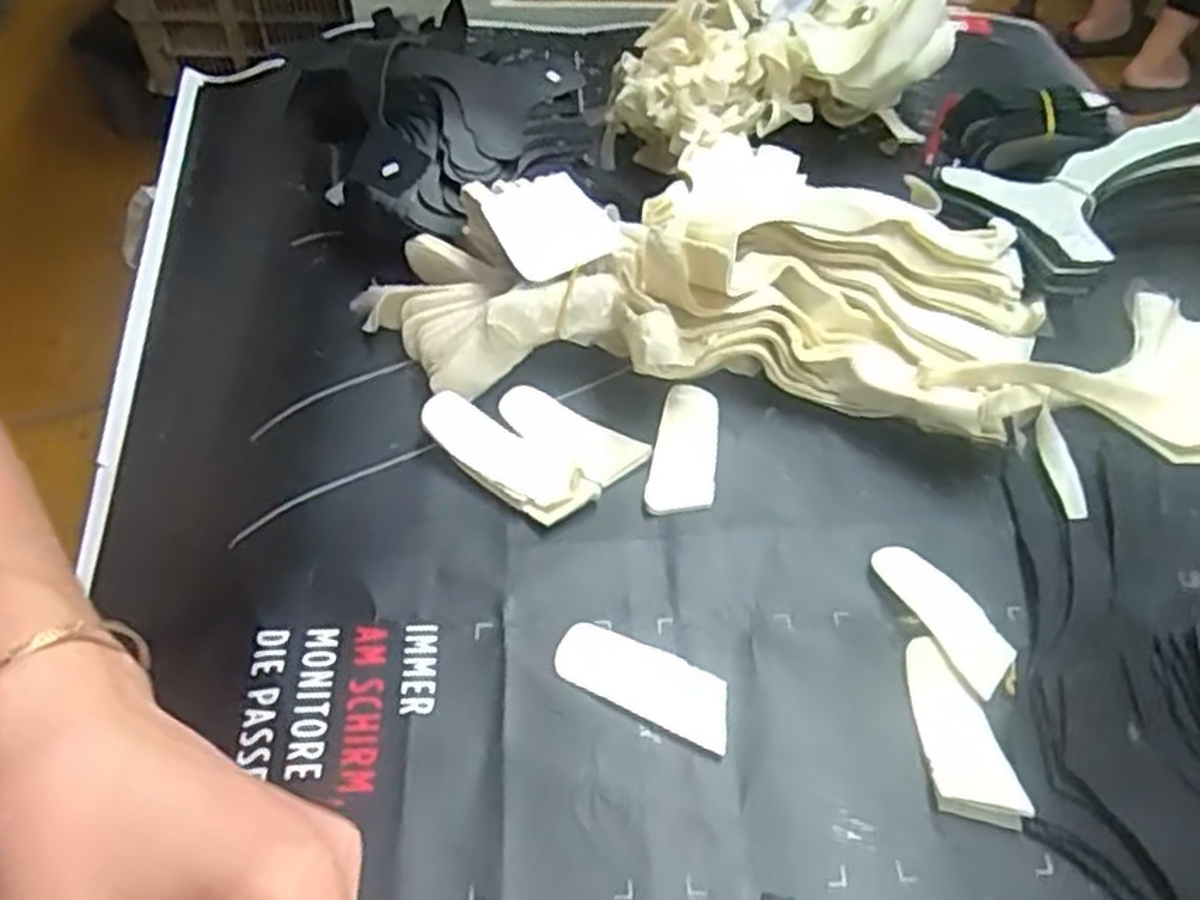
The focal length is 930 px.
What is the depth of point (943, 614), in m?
0.364
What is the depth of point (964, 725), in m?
0.331
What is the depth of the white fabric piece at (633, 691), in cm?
34.9
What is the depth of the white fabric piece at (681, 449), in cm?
41.4
